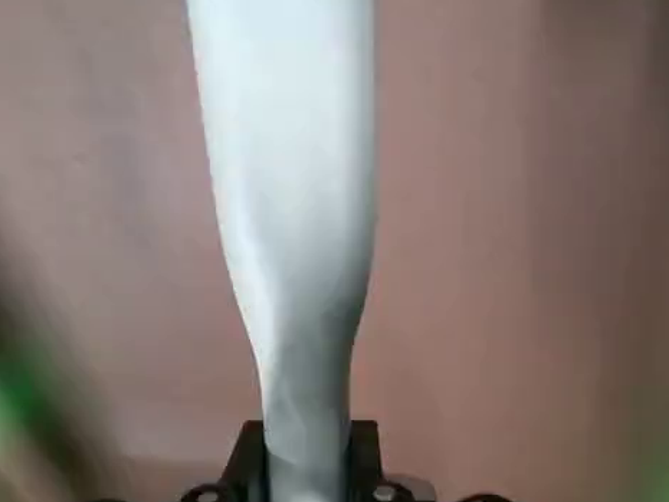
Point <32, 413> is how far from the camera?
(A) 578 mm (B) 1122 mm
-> A
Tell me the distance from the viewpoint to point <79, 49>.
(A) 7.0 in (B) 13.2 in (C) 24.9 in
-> B
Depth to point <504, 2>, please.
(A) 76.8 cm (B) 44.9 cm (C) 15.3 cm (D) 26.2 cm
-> D
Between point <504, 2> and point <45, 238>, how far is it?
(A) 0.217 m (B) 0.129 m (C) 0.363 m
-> C
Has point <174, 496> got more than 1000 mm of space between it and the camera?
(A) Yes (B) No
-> B
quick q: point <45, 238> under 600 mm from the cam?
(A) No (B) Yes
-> B
